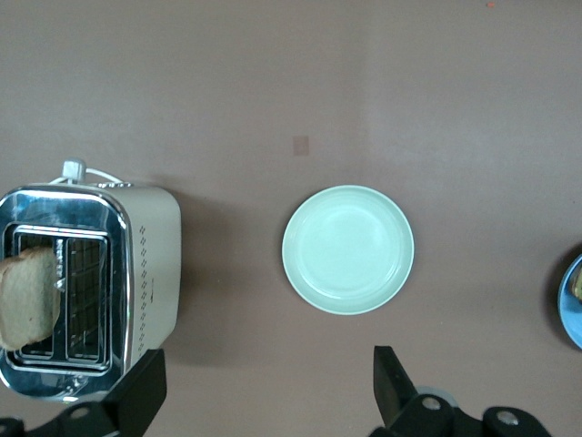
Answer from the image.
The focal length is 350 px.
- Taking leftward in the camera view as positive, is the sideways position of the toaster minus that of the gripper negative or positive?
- positive
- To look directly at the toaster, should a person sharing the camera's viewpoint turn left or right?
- left
